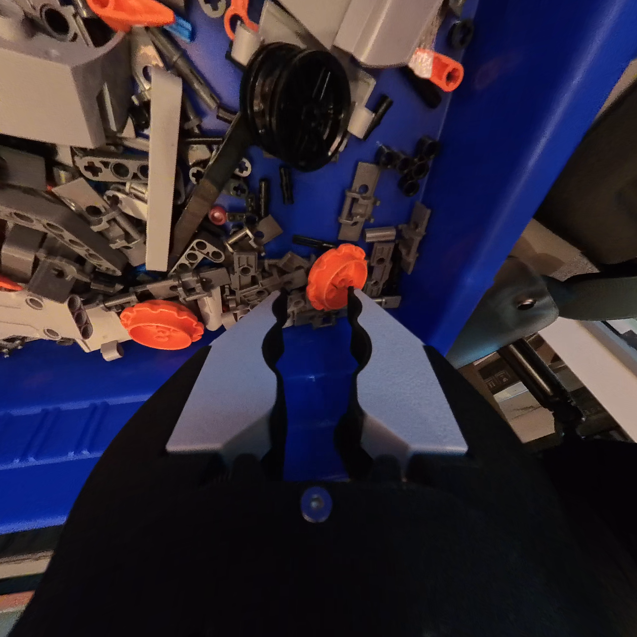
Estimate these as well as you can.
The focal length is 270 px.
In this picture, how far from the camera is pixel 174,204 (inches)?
I'd say 4 in.

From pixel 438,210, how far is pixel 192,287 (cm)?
About 13 cm, straight-line.

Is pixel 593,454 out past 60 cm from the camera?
no

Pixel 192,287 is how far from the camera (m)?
It's about 0.14 m away.

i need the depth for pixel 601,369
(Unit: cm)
Roughly 119 cm.

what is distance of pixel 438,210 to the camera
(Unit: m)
Maybe 0.12 m.

